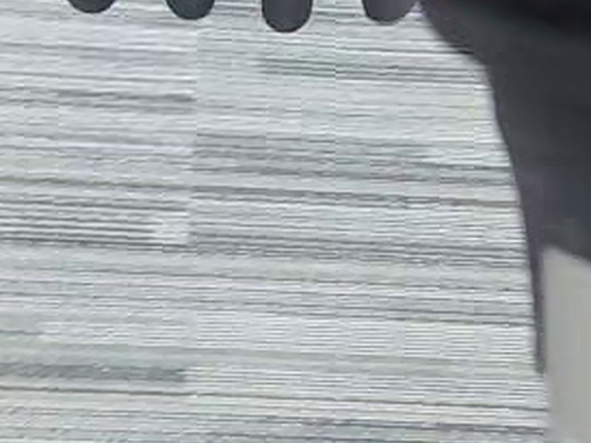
> How far into the scene is the point at column 66, row 87, counting from the camera? Report lengths in centimetres. Number only.
54.3
> In the actual world, the point at column 217, row 390 is how far from the point at column 29, row 312? Report lengths in centimetres. Number only.
15.1
> Using depth, how far is the point at column 299, row 292 from the point at column 466, row 245? Report lengths in centimetres. Number only.
14.1
> Is the point at column 217, row 390 more distant from the camera than 24 centimeters? Write 1 for yes and 0 for no.
1
> Tell me the distance from the camera to the point at column 29, row 312. Report lengths in centimetres. Number only.
49.5
> Tell me how far it is between the point at column 323, row 307 and the point at column 18, row 14. Report lengths in centimetres. Number only.
35.9
> What is the depth value of the point at column 323, row 307? Report lengths in centimetres. Number only.
53.1
> Work out how far the point at column 18, row 14 is from the camera's viewpoint. Report lengths in centimetres. Number only.
55.3
